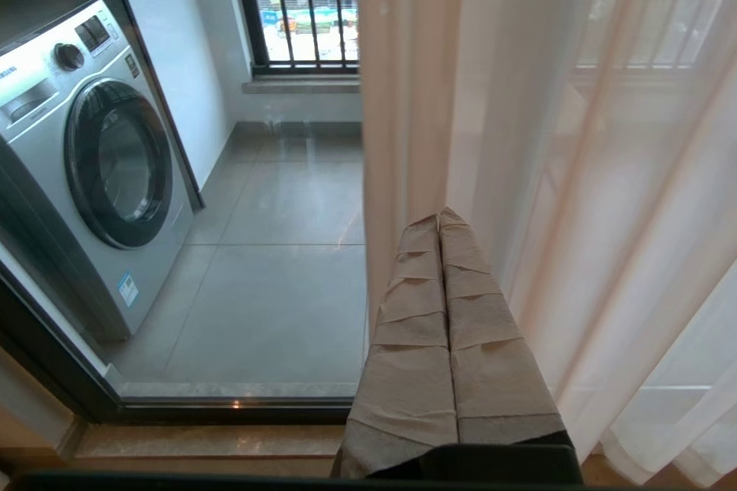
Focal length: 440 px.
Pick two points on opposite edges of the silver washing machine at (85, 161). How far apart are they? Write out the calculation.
True size ≈ 73.3 cm
Edges: (22, 39), (155, 295)
Apparent size = √((155 - 22)² + (295 - 39)²) = 288 px
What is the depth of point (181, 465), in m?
1.064
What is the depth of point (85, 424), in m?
1.113
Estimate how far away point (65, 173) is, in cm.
98.8
